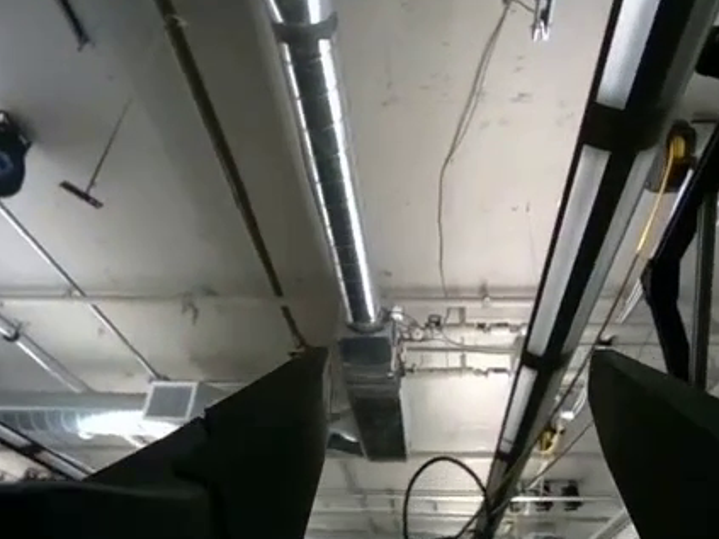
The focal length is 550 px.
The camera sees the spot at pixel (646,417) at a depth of 80 millimetres.
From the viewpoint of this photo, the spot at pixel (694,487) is 69 millimetres away.
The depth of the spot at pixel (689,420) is 70 millimetres.
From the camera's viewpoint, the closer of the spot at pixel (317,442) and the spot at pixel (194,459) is the spot at pixel (194,459).
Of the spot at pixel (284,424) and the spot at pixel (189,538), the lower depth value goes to the spot at pixel (189,538).
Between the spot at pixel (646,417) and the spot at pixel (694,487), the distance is 13 millimetres.
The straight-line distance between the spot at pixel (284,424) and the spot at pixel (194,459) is 16 millimetres.
